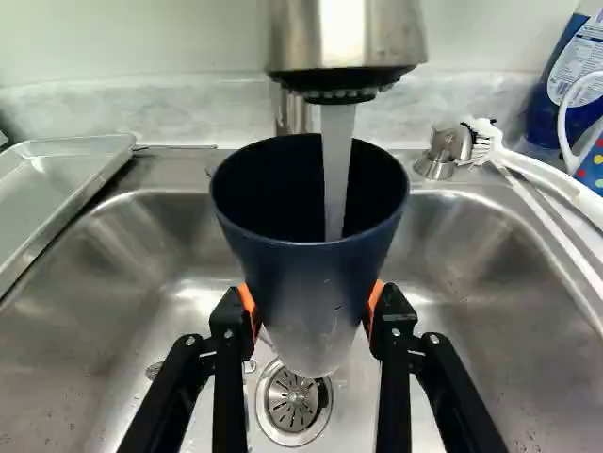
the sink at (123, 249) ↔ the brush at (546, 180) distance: 22.8 in
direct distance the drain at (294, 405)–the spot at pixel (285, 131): 14.7 in
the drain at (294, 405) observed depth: 12.8 in
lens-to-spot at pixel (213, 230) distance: 13.6 in
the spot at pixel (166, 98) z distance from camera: 13.3 in
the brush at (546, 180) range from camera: 11.3 in
